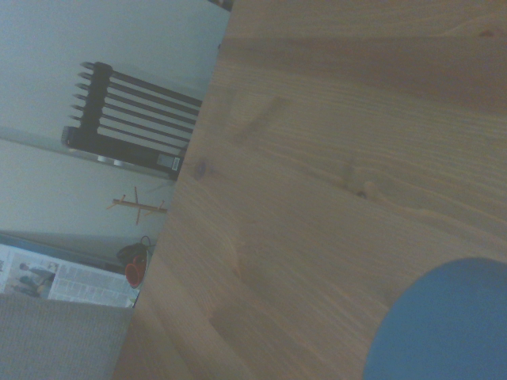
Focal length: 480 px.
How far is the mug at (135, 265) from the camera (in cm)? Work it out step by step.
Physical span: about 11.9 cm
Edge pixels: (130, 284), (139, 255)
Span in the image = sqrt((139 - 130)^2 + (284 - 255)^2) = 30 px
Distance = focal length * physical span / span in the image = 480 * 11.9 / 30 = 190.4 cm
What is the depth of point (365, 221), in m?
0.264
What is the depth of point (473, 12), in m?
0.236
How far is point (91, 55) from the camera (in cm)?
206.0
